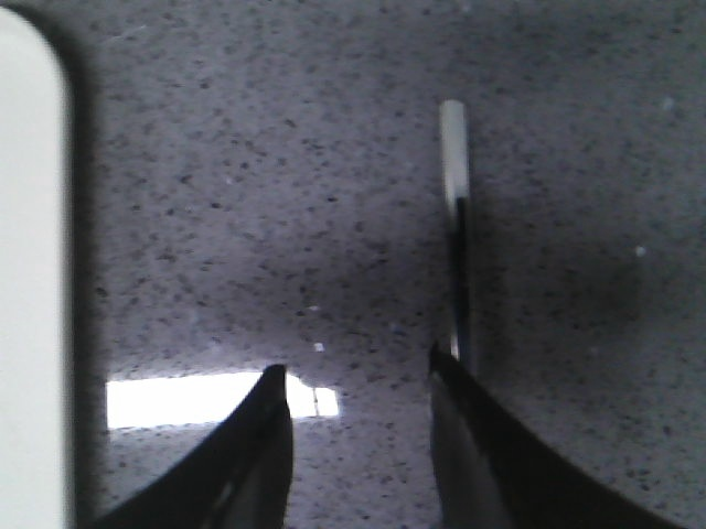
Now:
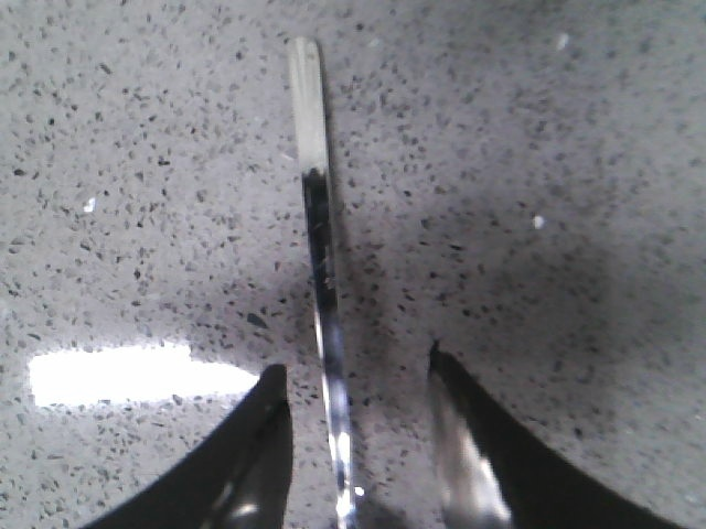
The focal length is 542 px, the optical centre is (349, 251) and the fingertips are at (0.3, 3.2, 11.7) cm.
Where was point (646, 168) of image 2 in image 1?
out of view
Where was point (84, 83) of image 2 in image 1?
[273, 135]
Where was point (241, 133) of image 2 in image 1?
[395, 176]
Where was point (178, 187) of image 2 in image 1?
[341, 219]
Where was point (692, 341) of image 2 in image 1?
out of view
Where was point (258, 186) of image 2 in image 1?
[406, 218]
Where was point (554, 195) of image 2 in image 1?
[654, 229]
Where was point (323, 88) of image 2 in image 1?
[467, 139]
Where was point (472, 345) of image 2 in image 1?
[579, 354]
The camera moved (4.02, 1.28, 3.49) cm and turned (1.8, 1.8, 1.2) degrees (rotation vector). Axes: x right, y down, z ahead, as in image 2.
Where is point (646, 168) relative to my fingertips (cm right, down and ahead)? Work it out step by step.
Match in image 1: out of view, so can't triangulate
Depth by eye ~ 15.7 cm
Right of the camera = (x - centre x) * depth / focal length = (646 - 349) * 15.7 / 542 = 8.6 cm
Down from the camera = (y - centre y) * depth / focal length = (168 - 251) * 15.7 / 542 = -2.4 cm
Offset = (right, down, depth) - fingertips = (8.6, -2.4, 15.7) - (0.3, 3.2, 11.7) = (8.3, -5.6, 4.0) cm
Between the fingers? no
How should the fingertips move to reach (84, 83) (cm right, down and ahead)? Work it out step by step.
Match in image 1: (273, 135)
Lens distortion: small
Without the rotation = (273, 135) rotated by (-1.8, -1.8, -1.2) degrees = (254, 154)
Parallax in x = 254 - 84 = 170 px
Pixels from centre = 254 - 349 = -95 px
Depth = (focal length * move right - pixels from centre * move ahead) / parallax = (542 * 4.02 - (-95) * 3.49) / 170 = (2178.84 - (-331.55)) / 170 = 2510.39 / 170 = 14.8 cm
Right of the camera = (x - centre x) * depth / focal length = (84 - 349) * 14.8 / 542 = -7.2 cm
Down from the camera = (y - centre y) * depth / focal length = (83 - 251) * 14.8 / 542 = -4.6 cm
Offset = (right, down, depth) - fingertips = (-7.2, -4.6, 14.8) - (0.3, 3.2, 11.7) = (-7.5, -7.8, 3.1) cm
Between the fingers? no
